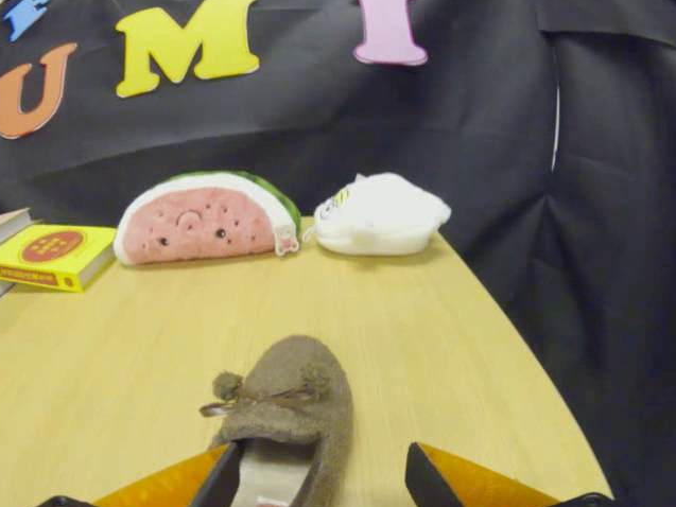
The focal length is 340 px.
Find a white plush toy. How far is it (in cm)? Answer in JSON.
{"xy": [381, 216], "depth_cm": 46.0}
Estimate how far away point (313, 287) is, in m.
0.45
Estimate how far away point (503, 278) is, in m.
0.90
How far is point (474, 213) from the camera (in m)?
0.81
